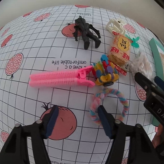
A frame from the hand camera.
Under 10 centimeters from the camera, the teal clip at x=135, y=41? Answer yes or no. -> no
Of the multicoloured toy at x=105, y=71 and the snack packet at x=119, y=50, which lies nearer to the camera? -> multicoloured toy
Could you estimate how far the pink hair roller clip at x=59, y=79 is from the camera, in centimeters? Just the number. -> 11.5
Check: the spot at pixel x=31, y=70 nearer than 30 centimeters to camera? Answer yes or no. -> yes
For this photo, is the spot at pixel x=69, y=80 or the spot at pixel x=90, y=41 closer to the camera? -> spot at pixel x=69, y=80
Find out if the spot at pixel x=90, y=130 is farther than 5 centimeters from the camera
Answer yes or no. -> yes
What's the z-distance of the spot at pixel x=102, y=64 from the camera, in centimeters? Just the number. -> 11.1
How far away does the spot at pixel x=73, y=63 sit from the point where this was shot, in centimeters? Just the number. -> 14.4
